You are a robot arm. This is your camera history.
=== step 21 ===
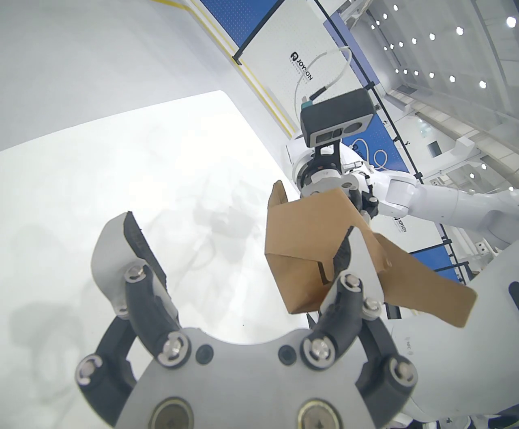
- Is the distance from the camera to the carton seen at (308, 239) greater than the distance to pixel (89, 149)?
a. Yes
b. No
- b
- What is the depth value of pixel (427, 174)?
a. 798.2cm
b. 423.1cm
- b
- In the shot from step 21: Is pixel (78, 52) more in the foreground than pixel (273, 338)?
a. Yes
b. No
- b
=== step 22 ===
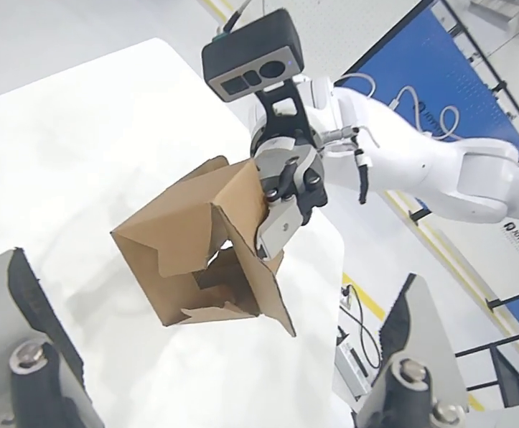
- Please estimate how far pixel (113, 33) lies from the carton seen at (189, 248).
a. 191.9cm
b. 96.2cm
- a
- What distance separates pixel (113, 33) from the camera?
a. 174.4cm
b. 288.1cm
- a
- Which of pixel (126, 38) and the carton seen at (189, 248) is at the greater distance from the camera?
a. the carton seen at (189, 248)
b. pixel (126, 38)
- b
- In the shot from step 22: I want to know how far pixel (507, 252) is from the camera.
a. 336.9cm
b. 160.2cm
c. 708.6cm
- a
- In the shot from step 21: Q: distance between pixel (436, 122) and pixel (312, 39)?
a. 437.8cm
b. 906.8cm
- a
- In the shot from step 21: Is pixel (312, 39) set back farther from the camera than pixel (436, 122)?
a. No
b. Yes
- a
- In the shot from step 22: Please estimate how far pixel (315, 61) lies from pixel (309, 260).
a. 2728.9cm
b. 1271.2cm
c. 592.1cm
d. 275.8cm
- d
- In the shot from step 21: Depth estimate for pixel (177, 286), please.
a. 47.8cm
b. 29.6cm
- b
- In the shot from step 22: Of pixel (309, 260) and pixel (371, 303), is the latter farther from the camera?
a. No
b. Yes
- b
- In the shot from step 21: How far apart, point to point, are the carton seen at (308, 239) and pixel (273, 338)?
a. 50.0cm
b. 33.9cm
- b
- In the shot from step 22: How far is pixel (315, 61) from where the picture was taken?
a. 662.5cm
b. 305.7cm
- b
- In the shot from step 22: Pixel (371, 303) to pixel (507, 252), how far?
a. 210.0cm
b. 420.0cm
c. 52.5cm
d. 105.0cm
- a
